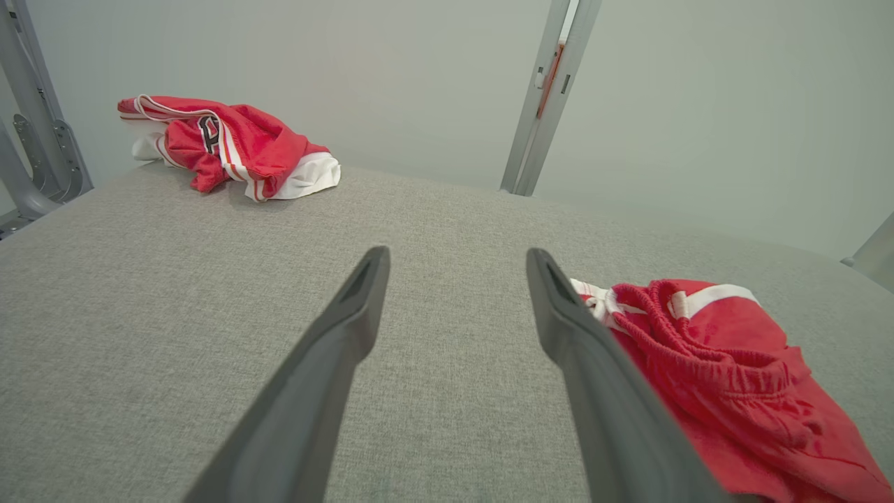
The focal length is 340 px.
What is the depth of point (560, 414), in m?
0.201
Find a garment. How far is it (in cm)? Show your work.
Pixel: (228, 142)
Endpoints: (145, 135), (339, 167)
Size in the image = sqrt((339 - 145)**2 + (167 - 135)**2) = 197 px
Physical size ~ 20.4 cm
Distance from the camera = focal length * physical size / size in the image = 340 * 20.4 / 197 = 35.2 cm
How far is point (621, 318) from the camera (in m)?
0.224
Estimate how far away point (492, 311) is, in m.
0.256
